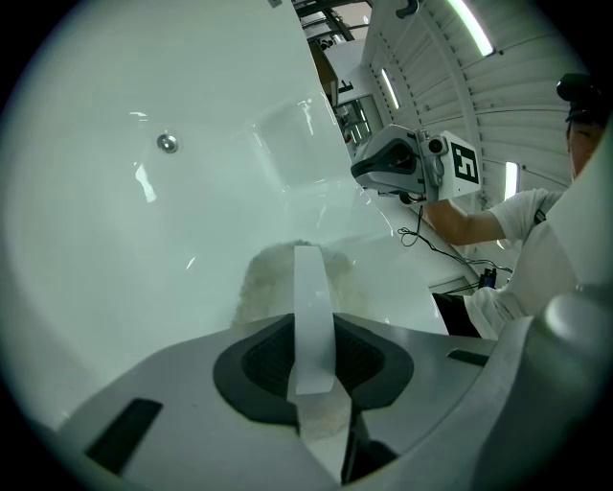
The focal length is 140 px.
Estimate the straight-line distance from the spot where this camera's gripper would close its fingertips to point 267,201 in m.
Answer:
0.63

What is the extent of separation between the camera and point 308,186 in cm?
79.6

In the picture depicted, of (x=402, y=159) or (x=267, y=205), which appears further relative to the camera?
(x=267, y=205)

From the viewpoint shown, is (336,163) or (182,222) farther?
(336,163)

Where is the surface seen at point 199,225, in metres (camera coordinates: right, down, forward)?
(-0.283, -0.051, 0.333)

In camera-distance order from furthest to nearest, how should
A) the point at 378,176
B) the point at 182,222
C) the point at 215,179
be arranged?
the point at 215,179 > the point at 182,222 > the point at 378,176

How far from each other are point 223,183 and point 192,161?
126 mm

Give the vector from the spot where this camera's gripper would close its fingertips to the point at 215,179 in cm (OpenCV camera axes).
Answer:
(-30.2, -26.4, 29.1)

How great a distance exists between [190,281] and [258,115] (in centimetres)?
76.1

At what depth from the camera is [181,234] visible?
28.4 centimetres

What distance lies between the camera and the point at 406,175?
148 mm

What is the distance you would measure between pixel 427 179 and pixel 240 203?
53.5 centimetres

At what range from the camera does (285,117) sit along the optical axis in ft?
2.04

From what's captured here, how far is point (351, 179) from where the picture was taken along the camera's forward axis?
802 millimetres

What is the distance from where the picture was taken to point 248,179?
55.5 centimetres

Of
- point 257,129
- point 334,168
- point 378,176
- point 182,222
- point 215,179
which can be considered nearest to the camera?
point 378,176

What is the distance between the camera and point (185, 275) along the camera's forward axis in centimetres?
27.2

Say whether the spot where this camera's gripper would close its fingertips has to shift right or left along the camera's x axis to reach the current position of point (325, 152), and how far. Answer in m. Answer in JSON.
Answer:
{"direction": "right", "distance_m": 0.099}

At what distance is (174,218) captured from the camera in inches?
10.70

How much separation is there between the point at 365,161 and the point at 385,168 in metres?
0.03

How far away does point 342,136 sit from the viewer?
70.5 centimetres

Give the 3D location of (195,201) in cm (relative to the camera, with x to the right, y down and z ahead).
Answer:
(-30.1, -11.7, 33.1)

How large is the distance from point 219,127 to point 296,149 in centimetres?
41.0

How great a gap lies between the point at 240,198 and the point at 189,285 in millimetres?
348

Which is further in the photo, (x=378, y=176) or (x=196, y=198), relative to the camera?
(x=196, y=198)

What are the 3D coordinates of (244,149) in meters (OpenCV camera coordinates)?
(-0.274, -0.428, 0.551)
